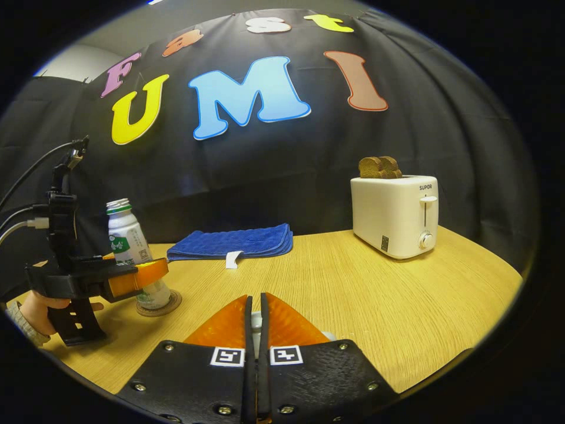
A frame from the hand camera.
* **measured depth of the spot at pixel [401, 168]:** 48.8 centimetres.
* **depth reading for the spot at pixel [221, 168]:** 48.4 centimetres.
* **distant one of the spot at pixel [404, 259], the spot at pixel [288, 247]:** The spot at pixel [288, 247].
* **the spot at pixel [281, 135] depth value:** 46.7 centimetres.
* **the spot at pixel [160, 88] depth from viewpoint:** 42.7 centimetres.
